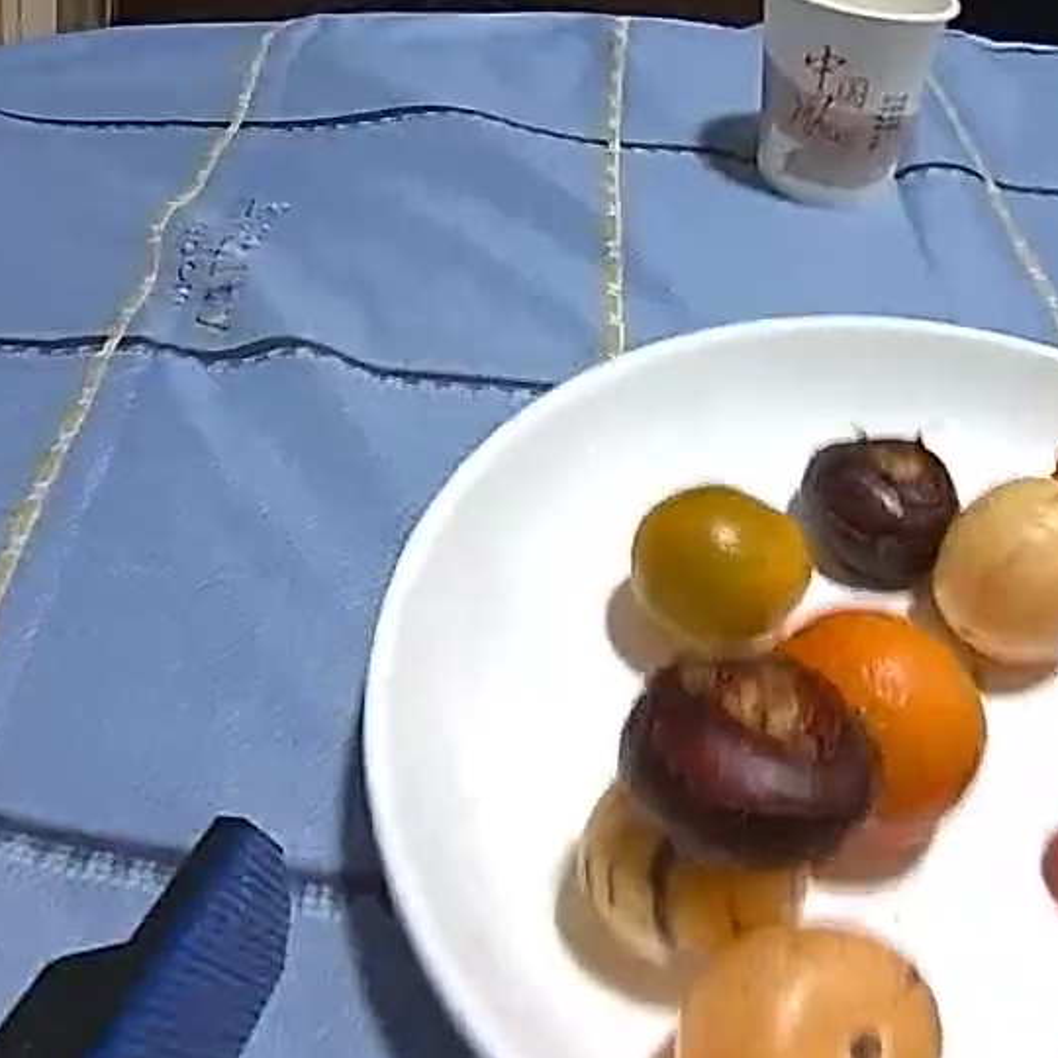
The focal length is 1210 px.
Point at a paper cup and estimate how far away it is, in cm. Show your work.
Pixel: (853, 79)
Edges: (763, 74), (932, 76)
Size in the image = √((932 - 763)² + (76 - 74)²) = 169 px
Real size ≈ 6.1 cm
Depth = focal length × real size / size in the image = 1210 × 6.1 / 169 = 43.7 cm
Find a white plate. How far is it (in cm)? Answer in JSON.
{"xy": [477, 800], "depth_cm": 21.4}
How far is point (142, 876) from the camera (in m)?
0.214
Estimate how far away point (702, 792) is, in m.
0.175
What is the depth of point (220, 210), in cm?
39.2
